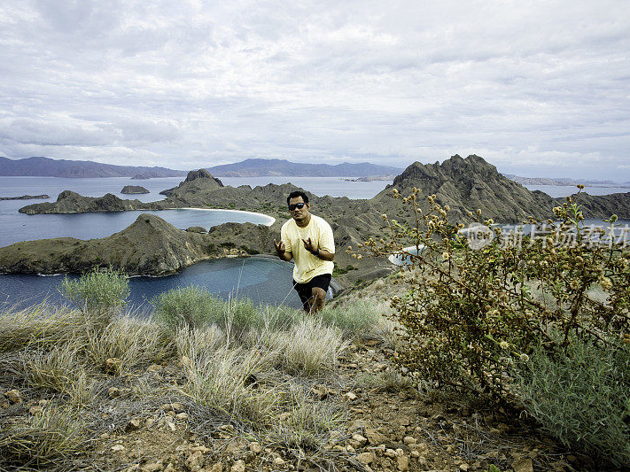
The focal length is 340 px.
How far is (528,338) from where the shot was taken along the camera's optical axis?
7.90 feet

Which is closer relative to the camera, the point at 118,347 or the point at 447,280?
the point at 447,280

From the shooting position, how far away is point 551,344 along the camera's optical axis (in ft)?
7.66

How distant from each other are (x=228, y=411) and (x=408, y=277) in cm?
181

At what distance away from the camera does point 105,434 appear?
2347 millimetres

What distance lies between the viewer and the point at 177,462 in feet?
6.95

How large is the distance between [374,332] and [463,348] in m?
3.18

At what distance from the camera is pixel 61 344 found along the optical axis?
12.1ft

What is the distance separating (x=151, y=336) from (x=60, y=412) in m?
1.75

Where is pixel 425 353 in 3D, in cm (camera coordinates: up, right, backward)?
(-100, 93, -291)

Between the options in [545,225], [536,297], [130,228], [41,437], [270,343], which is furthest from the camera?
[130,228]

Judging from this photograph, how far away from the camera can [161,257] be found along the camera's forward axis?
196ft

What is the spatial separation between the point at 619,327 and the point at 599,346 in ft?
0.60

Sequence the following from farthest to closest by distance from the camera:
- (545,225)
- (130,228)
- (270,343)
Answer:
(130,228), (270,343), (545,225)

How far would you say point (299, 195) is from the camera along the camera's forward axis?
5.94 m

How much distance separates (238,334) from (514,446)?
349 centimetres

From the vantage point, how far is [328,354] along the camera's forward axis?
4.05 m

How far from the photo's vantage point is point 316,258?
6.03 metres

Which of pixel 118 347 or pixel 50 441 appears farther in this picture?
pixel 118 347

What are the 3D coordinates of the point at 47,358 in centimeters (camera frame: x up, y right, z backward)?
(-117, -256, -322)

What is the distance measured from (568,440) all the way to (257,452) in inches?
75.0

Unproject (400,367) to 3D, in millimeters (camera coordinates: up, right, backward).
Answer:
(-1291, 842, -3374)

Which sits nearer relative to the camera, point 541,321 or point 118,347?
point 541,321
